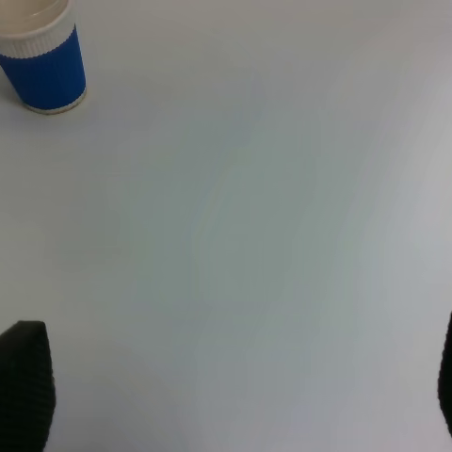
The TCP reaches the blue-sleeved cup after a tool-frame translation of 5.8 in to the left, 1.8 in up and 13.2 in forward.
